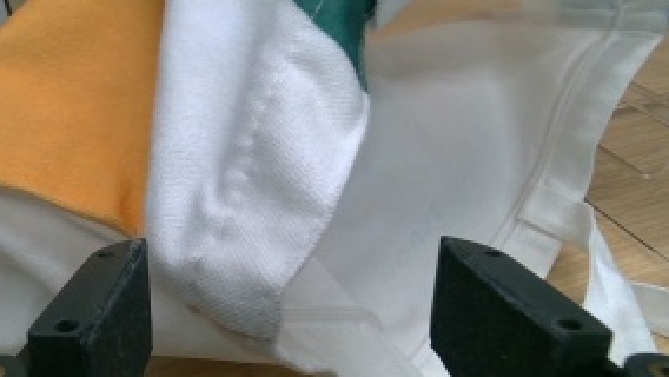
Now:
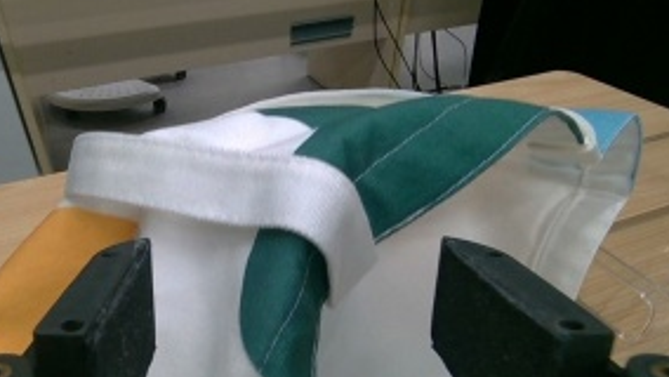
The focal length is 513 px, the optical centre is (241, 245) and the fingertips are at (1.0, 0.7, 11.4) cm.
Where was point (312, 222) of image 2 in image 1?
out of view
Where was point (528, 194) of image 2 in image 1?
[556, 42]
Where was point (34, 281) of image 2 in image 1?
[54, 20]
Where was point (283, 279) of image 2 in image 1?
out of view
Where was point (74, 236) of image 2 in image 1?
out of view
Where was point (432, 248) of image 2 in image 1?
[454, 97]
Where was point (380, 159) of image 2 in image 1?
out of view
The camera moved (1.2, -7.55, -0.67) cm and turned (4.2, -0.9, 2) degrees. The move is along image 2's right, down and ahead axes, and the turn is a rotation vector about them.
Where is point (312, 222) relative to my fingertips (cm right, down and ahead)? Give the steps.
Match in image 1: out of view, so can't triangulate
Depth ≈ 14.2 cm
Right of the camera = (x - centre x) · depth / focal length = (312 - 241) · 14.2 / 513 = 2.0 cm
Down from the camera = (y - centre y) · depth / focal length = (222 - 245) · 14.2 / 513 = -0.6 cm
From the fingertips = (right, down, depth) - fingertips = (2.0, -0.6, 14.2) - (1.0, 0.7, 11.4) = (1.0, -1.3, 2.8) cm
If I closed now, would that point be between the fingertips? no
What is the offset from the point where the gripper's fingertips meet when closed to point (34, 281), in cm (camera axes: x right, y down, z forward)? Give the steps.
Match in image 1: (54, 20)
Lens distortion: small
Without the rotation = (54, 20) rotated by (-4.2, 0.9, -2) degrees = (61, 71)
Shift in y = 71 - 281 = -210 px
Pixels from centre = 71 - 245 = -174 px
Depth = (focal length · move down - pixels from centre · move ahead) / shift = (513 · (-7.55) - (-174) · (-0.67)) / (-210) = (-3873.15 - 116.58) / (-210) = -3989.73 / (-210) = 19.0 cm
Right of the camera = (x - centre x) · depth / focal length = (34 - 241) · 19.0 / 513 = -7.7 cm
Down from the camera = (y - centre y) · depth / focal length = (281 - 245) · 19.0 / 513 = 1.3 cm
From the fingertips = (right, down, depth) - fingertips = (-7.7, 1.3, 19.0) - (1.0, 0.7, 11.4) = (-8.7, 0.6, 7.6) cm
If I closed now, would that point be between the fingertips? no
